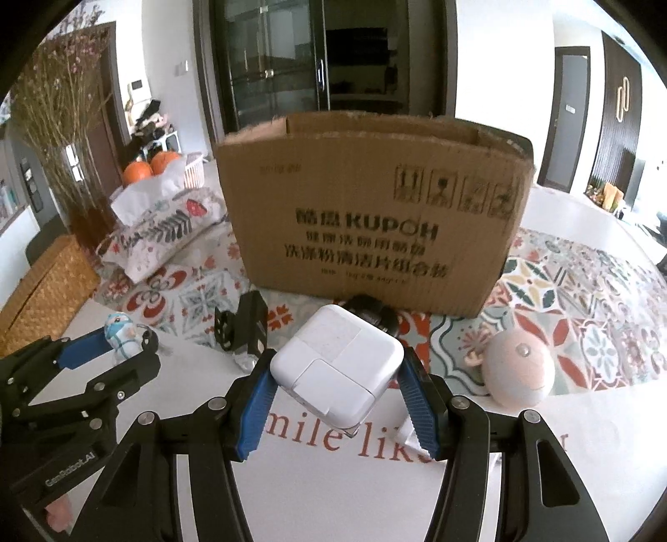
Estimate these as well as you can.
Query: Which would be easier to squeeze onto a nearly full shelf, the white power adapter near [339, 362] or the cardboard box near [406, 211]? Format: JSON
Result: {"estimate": "the white power adapter"}
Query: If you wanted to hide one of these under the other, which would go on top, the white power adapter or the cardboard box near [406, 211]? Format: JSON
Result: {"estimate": "the cardboard box"}
